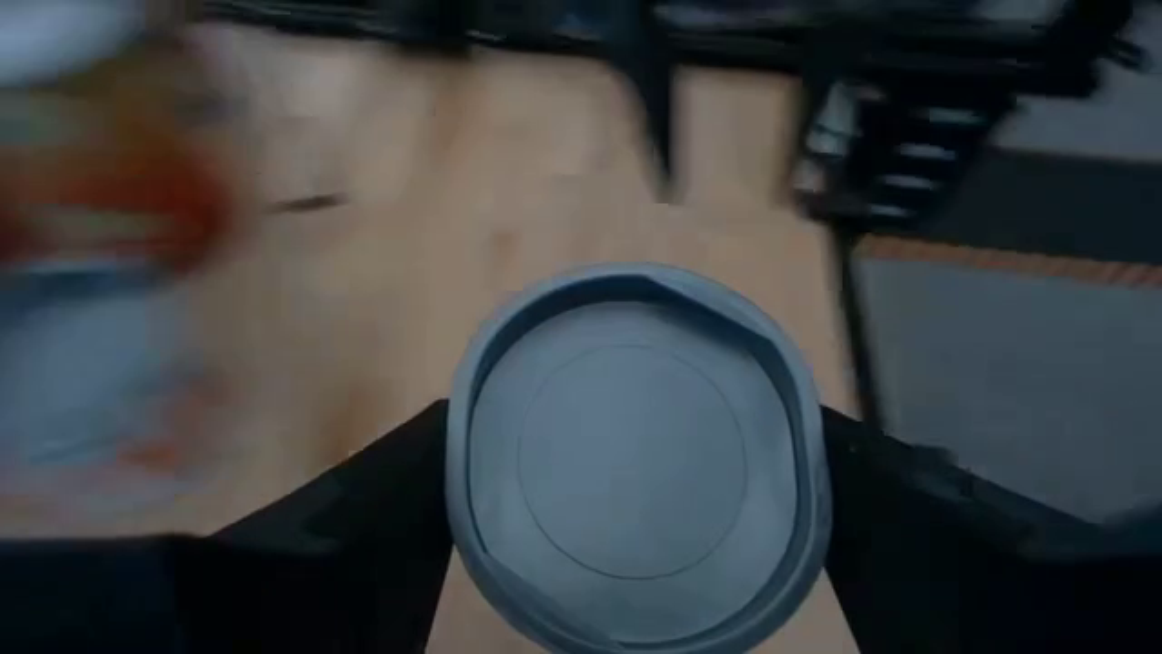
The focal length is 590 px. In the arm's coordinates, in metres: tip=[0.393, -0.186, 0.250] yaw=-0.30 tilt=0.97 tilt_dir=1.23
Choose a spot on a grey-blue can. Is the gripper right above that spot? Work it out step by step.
Grey-blue can: pixel (636, 476)
Going straight down, the gripper lands at: (639, 435)
Offset right in the image ≈ -0.003 m
Offset up in the image ≈ -0.011 m
Image right, in the arm's axes = (cos(yaw), sin(yaw)) = (cos(-0.30), sin(-0.30)) = (0.955, -0.296)
Image up, in the arm's axes = (-sin(yaw), cos(yaw)) = (0.296, 0.955)
Move = offset right × image right + offset up × image up = -0.003 × (0.955, -0.296) + (-0.011) × (0.296, 0.955) = (-0.006, -0.010) m
Goal = tip + move = (0.393, -0.186) + (-0.006, -0.010) = (0.387, -0.196) m
Distance to move = √((-0.006)² + (-0.010)²) = 0.012 m
Lined up (within 0.02 m)? 0.012 < 0.02, so yes
